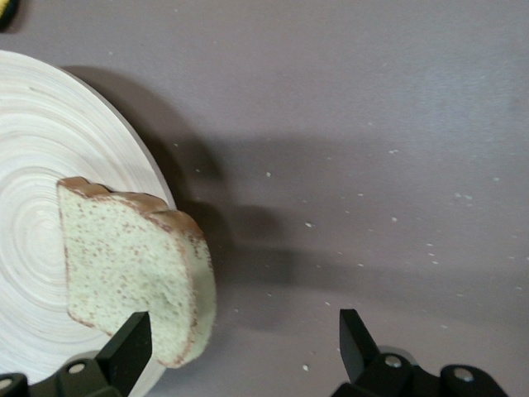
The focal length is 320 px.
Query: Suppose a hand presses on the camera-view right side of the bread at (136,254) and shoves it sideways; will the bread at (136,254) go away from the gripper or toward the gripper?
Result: Away from the gripper
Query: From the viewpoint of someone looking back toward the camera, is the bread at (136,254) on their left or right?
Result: Right
